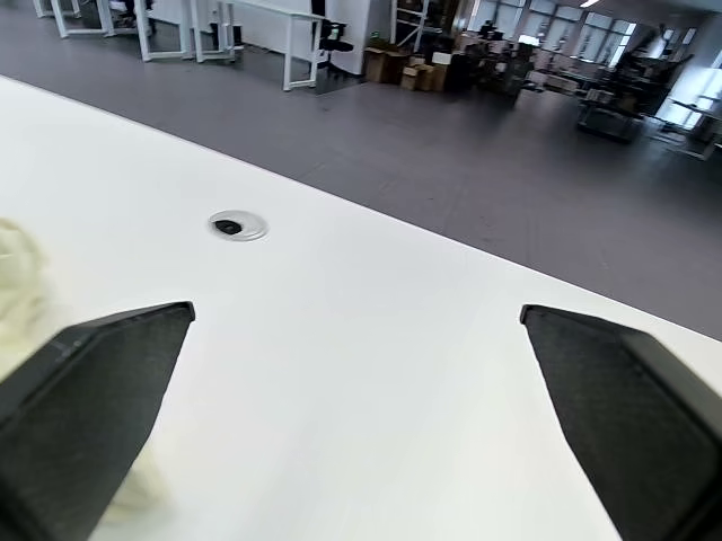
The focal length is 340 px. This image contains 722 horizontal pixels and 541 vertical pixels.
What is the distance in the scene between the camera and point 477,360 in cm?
28.5

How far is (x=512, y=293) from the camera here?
0.357 metres

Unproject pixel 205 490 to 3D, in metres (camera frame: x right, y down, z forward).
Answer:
(-0.083, 0.108, 0.184)

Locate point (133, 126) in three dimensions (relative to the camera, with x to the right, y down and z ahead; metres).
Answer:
(-0.319, -0.229, 0.481)

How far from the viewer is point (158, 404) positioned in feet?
0.280

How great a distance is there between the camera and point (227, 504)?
181mm

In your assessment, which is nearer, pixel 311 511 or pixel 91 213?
pixel 311 511

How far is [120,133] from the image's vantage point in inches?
18.13

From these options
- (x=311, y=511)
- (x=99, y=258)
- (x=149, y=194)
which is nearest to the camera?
(x=311, y=511)

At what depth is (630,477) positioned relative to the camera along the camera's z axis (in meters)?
0.058

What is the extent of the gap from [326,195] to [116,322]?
385mm

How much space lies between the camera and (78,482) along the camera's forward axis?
0.056 metres

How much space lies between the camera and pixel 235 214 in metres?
0.369

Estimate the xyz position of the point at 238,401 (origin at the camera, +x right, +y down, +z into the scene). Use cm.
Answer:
(-8.0, 7.4, 22.4)

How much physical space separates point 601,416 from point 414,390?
194 millimetres

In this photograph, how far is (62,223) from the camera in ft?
1.033

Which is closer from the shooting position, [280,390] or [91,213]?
[280,390]

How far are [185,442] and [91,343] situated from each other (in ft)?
0.555

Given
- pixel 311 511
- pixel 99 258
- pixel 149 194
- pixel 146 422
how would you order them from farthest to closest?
pixel 149 194 → pixel 99 258 → pixel 311 511 → pixel 146 422

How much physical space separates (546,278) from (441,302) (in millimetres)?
147

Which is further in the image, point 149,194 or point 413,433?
point 149,194

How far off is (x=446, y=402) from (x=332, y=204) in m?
0.270

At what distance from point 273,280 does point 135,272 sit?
4.43 inches
